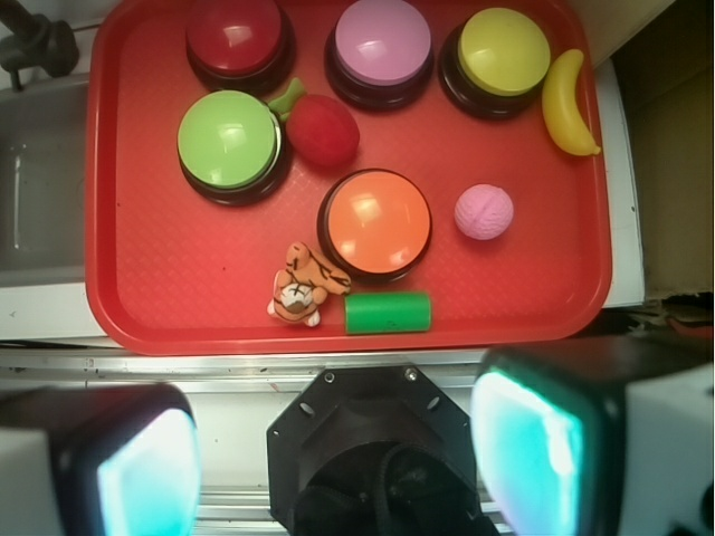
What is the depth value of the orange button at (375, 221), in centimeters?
25.8 cm, roughly.
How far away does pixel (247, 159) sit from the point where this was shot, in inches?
Roughly 10.3 in from the viewpoint.
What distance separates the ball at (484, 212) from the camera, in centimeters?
Looks like 25.4 cm.
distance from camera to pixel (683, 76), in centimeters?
About 25.8 cm from the camera.
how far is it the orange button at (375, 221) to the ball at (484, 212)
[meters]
0.076 m or so.
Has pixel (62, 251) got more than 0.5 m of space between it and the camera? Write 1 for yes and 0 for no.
0
